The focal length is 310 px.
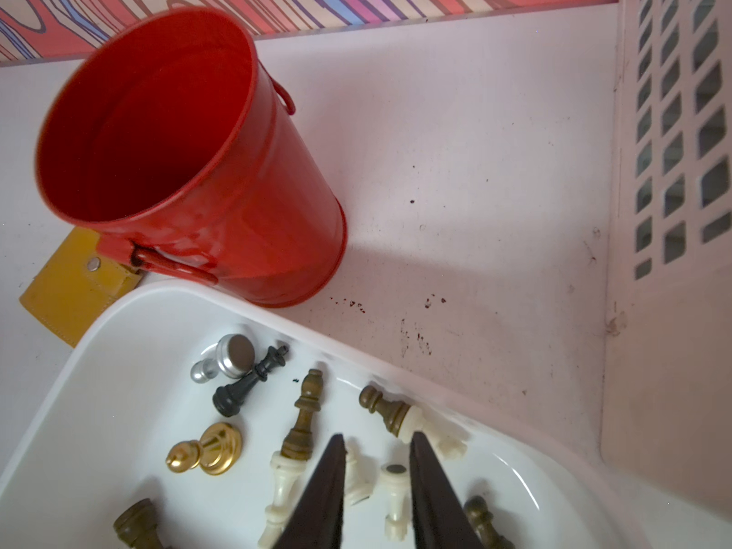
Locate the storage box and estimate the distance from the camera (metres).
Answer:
(169,287), 0.159 metres

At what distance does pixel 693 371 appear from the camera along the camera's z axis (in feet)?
0.32

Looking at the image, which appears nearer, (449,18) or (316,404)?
(316,404)

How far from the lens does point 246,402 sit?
0.20 m

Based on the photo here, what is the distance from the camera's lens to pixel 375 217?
217mm

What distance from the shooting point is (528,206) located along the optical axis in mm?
193

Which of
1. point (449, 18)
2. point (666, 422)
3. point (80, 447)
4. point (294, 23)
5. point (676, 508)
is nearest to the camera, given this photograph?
point (666, 422)

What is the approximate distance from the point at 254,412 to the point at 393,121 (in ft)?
0.71

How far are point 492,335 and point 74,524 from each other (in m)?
0.25

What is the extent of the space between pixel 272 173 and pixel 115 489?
0.20 meters

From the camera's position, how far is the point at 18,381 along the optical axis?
0.25 m

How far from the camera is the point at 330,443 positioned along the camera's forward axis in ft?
0.29

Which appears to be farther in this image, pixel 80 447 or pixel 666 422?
pixel 80 447

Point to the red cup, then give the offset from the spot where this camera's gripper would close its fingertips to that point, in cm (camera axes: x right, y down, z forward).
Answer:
(221, 200), offset (-5.9, -7.7, 2.4)

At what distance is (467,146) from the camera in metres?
0.22

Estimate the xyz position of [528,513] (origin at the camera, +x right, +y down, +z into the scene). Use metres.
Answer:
(0.078, 0.107, 0.144)

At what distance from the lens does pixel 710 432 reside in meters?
0.09

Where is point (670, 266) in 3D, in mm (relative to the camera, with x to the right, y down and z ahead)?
(123, -3, 118)

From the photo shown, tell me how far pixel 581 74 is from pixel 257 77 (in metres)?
0.23
